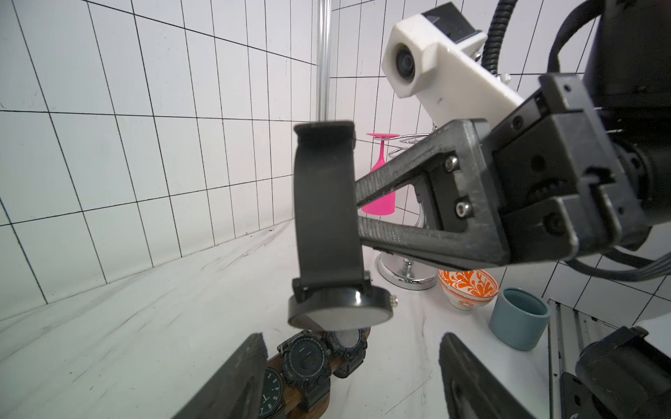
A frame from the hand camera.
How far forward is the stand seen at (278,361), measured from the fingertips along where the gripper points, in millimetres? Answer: 90 mm
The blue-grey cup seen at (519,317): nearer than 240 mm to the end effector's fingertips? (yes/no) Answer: No
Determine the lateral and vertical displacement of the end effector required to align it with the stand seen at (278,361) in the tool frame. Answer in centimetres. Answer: Left: 6.9 cm, then down: 15.5 cm
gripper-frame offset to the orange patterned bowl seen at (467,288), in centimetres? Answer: Right: 23.4 cm, then down: 23.9 cm, then forward: 27.5 cm
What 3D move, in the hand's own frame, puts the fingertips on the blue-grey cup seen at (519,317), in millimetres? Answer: Right: 283 mm, then down: 230 mm, then forward: 203 mm
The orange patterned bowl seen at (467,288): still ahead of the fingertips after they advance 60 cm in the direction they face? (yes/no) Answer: No
